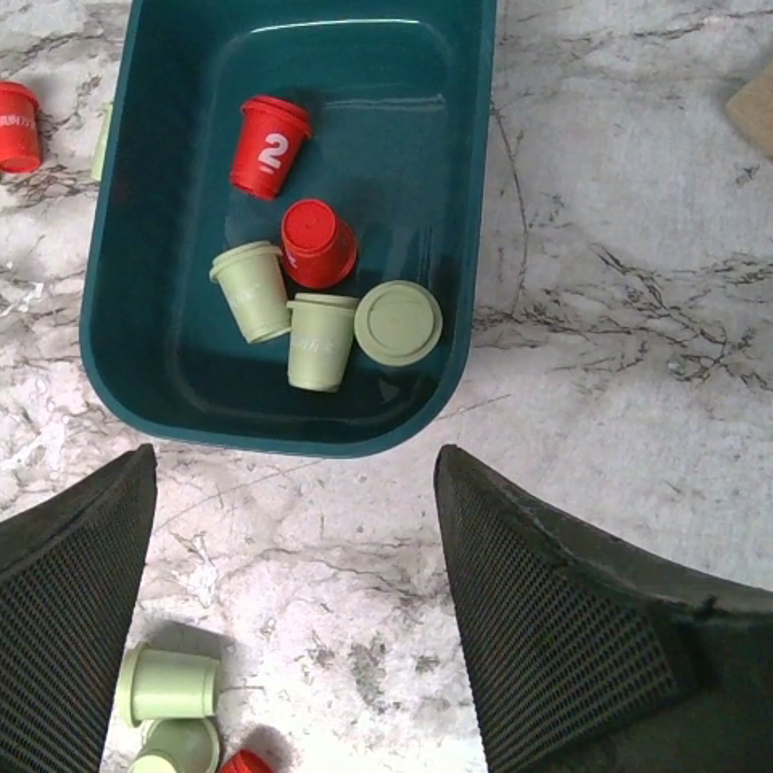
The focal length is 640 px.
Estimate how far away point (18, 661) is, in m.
0.078
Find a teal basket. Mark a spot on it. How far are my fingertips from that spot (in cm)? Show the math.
Where the fingertips would meet: at (280, 466), depth ≈ 14.9 cm
Teal basket: at (388, 76), depth ≈ 32.4 cm
Forward = object depth − fingertip depth = 32.4 − 14.9 = 17.5 cm
Right of the fingertips ≈ 4.9 cm
Down from the fingertips ≈ -17.9 cm
Total distance = √(forward² + right² + down²) = √(17.5² + 4.9² + (-17.9)²) = 25.5 cm
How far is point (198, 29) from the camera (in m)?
0.331
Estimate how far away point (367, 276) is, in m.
0.312
